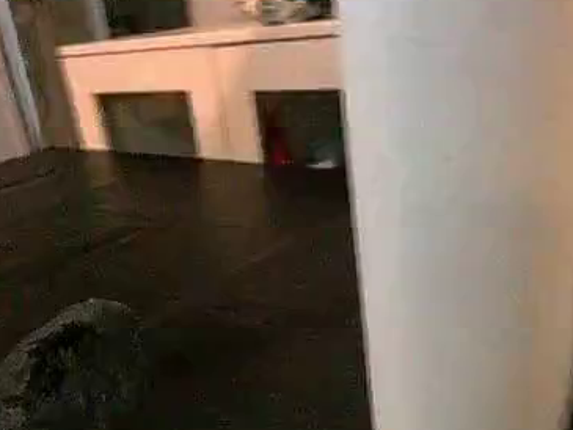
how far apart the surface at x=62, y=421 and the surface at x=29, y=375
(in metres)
0.007 m
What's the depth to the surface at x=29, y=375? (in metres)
0.074 m
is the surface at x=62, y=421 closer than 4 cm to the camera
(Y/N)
N
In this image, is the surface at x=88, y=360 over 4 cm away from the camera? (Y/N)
Y
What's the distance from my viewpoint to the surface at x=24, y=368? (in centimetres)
7.5 cm
